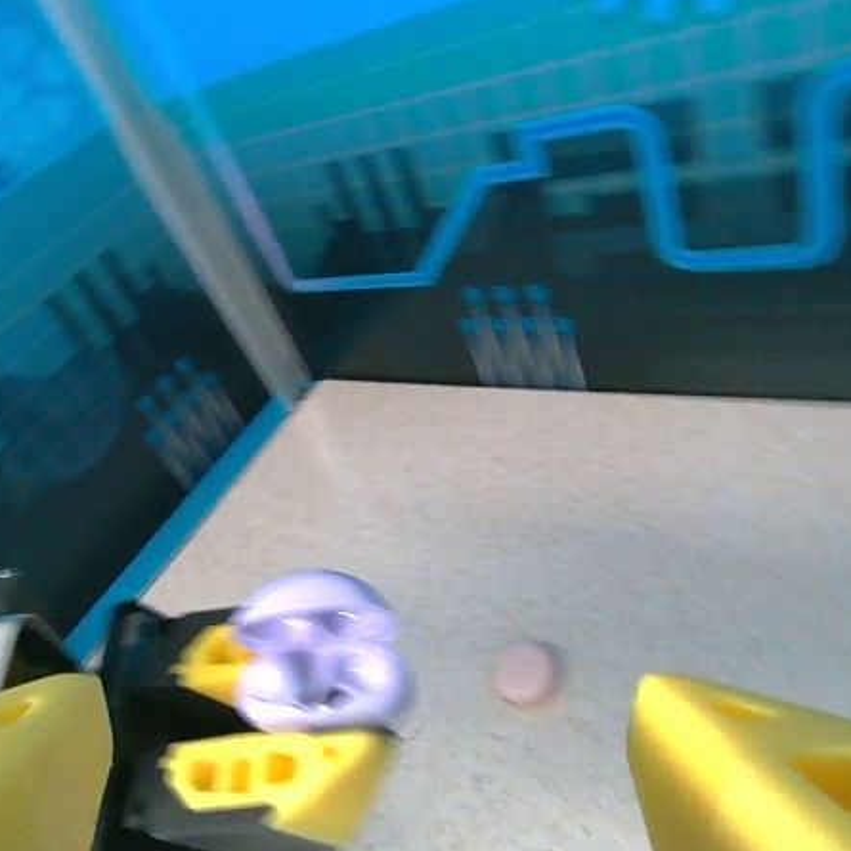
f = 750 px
Is the fingertip distance to the case located at 314,666 shorter than 0.3 metres?
(a) No (b) Yes
b
